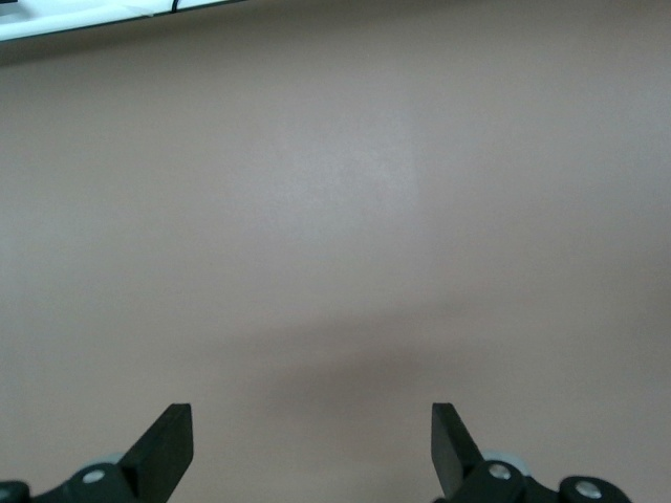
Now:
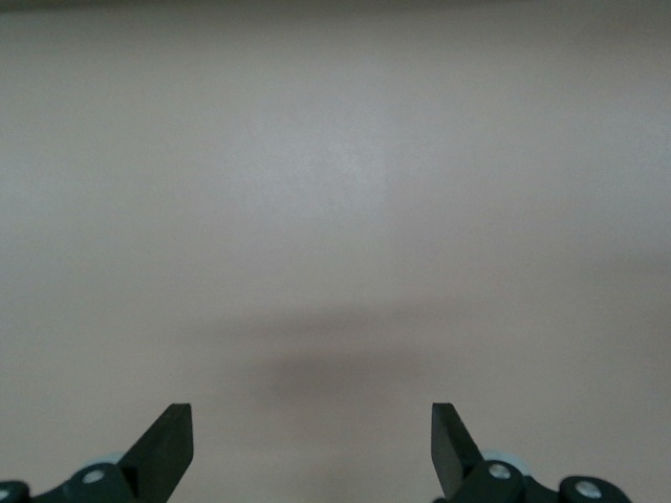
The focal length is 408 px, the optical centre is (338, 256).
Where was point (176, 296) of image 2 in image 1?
[218, 320]
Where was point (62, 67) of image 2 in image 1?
[88, 107]
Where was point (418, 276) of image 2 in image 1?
[460, 276]
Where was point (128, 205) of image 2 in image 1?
[162, 235]
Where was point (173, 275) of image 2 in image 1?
[213, 300]
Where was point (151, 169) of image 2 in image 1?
[182, 197]
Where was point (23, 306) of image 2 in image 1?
[69, 345]
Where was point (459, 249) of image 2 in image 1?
[499, 245]
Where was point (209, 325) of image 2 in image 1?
[253, 347]
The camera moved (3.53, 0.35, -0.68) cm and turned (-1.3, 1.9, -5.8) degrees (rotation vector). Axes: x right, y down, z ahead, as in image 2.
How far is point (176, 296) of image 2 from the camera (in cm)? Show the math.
In image 1: (218, 320)
Lens distortion: small
Without the rotation = (218, 320) rotated by (1.3, -1.9, 5.8) degrees = (198, 298)
Shift in x = 198 - 176 = 22 px
Pixels from centre = 198 - 338 = -140 px
Depth = (focal length * move right - pixels from centre * move ahead) / shift = (408 * 3.53 - (-140) * (-0.68)) / 22 = (1440.24 - 95.2) / 22 = 1345.04 / 22 = 61.1 cm
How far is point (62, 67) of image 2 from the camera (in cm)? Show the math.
In image 1: (88, 107)
Lens distortion: small
Without the rotation = (88, 107) rotated by (1.3, -1.9, 5.8) degrees = (84, 67)
Shift in x = 84 - 62 = 22 px
Pixels from centre = 84 - 338 = -254 px
Depth = (focal length * move right - pixels from centre * move ahead) / shift = (408 * 3.53 - (-254) * (-0.68)) / 22 = (1440.24 - 172.72) / 22 = 1267.52 / 22 = 57.6 cm
